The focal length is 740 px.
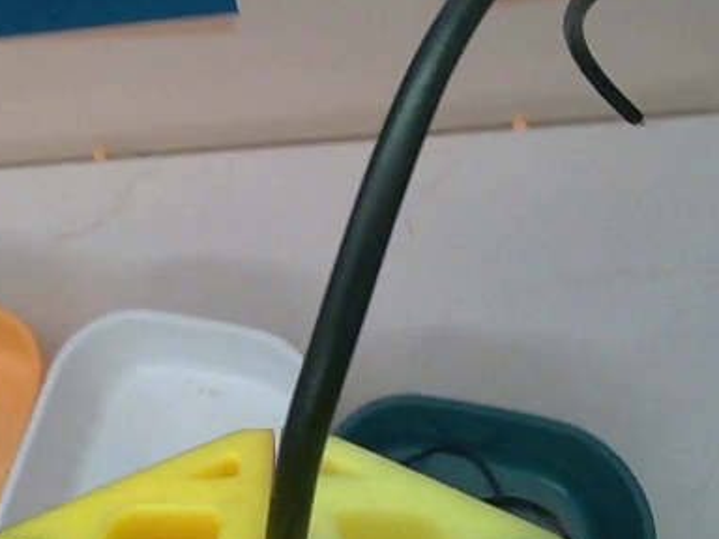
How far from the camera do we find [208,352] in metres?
0.46

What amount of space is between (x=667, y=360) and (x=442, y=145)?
0.683 ft

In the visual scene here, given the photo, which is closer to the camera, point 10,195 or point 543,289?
point 543,289

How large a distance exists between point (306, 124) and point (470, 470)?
0.891ft

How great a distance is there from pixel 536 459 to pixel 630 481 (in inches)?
2.36

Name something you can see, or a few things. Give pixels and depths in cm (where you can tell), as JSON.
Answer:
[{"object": "black cable", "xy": [394, 186]}, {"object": "teal tray", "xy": [590, 485], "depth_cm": 42.3}, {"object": "white tray", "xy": [156, 401], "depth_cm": 47.4}]

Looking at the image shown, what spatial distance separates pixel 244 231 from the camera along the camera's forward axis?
530 mm

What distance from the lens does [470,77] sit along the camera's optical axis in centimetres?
52.4

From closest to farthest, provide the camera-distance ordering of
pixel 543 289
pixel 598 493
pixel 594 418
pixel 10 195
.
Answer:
pixel 598 493, pixel 594 418, pixel 543 289, pixel 10 195

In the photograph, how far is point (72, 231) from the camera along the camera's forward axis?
0.53 m

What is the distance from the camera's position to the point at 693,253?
51.5cm

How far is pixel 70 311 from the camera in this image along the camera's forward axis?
50.5 centimetres

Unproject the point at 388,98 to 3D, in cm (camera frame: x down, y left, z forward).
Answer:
(-12.6, -2.1, 53.7)

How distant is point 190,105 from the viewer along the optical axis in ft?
1.72

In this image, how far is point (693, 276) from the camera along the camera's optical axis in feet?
1.67

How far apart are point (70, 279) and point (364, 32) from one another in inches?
10.69

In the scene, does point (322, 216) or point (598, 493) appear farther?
point (322, 216)

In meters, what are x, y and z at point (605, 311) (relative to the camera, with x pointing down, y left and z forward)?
(0.026, -0.156, 0.499)
